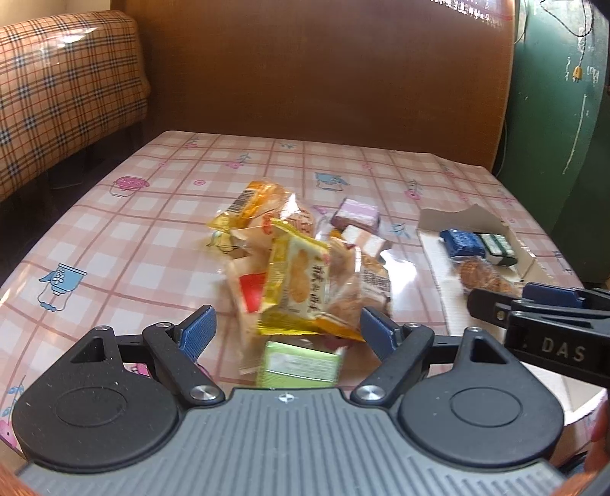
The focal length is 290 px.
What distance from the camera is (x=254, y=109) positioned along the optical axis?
1010mm

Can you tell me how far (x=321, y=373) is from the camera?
15.3 centimetres

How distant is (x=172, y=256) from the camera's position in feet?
0.949

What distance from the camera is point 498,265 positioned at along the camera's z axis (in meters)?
0.310

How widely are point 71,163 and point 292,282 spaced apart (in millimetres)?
924

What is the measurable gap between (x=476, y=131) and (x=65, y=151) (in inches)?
57.55

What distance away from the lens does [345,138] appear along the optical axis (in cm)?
103.1

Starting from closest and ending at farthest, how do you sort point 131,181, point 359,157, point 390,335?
point 390,335, point 131,181, point 359,157

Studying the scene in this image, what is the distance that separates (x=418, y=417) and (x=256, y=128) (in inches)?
44.59

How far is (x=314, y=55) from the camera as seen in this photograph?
2.833 ft

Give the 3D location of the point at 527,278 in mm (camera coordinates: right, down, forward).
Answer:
(313, 51, 286)

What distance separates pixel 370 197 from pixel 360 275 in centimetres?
23.3

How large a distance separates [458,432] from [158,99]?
1305mm

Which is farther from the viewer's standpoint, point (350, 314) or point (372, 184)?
point (372, 184)

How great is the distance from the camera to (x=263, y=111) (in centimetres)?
101.0

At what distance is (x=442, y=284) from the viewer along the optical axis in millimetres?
282

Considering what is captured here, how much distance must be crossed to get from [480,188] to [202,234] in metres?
0.540

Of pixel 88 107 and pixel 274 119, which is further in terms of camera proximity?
pixel 274 119

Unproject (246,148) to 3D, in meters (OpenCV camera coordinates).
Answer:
(-0.104, -0.189, 0.544)

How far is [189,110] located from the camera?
1031mm

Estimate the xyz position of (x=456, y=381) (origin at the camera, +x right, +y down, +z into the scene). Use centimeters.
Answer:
(4.2, 3.7, 5.8)

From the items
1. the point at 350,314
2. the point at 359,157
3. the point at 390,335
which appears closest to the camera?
the point at 390,335

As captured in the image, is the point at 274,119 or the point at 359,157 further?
the point at 274,119
